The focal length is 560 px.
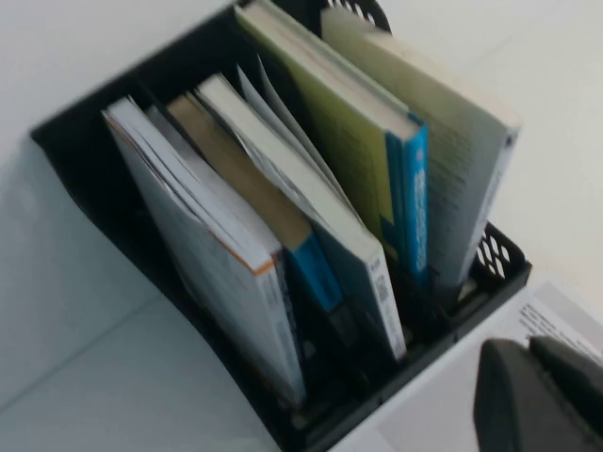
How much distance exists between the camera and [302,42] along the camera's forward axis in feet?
1.318

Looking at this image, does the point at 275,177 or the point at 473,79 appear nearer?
the point at 275,177

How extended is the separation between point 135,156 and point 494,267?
32.7 centimetres

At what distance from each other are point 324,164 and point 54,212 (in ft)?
0.814

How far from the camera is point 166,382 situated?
0.602 m

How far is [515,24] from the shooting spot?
2.413 feet

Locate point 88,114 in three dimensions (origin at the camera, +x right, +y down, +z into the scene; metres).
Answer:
(-0.158, -0.084, 0.418)

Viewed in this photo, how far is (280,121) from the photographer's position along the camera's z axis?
1.231 feet

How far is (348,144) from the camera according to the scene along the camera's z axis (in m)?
0.404

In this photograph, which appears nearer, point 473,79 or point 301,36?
point 301,36

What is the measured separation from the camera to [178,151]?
38.8cm

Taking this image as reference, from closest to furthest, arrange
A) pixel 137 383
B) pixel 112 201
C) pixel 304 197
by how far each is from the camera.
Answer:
pixel 304 197 < pixel 112 201 < pixel 137 383

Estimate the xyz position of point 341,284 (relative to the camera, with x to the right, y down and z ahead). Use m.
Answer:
(0.028, 0.042, 0.412)

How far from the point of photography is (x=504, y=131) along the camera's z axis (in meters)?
0.354

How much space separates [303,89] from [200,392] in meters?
0.343

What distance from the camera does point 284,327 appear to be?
0.383 metres

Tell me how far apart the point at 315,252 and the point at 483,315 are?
0.211 m

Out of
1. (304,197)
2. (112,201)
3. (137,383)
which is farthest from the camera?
(137,383)

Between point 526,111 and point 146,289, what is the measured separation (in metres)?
0.498

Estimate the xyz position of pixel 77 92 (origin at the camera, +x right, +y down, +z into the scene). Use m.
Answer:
(-0.162, -0.098, 0.410)

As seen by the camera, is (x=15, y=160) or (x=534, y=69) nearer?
(x=15, y=160)

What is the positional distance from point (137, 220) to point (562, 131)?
49.5 cm

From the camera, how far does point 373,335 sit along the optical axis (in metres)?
0.453
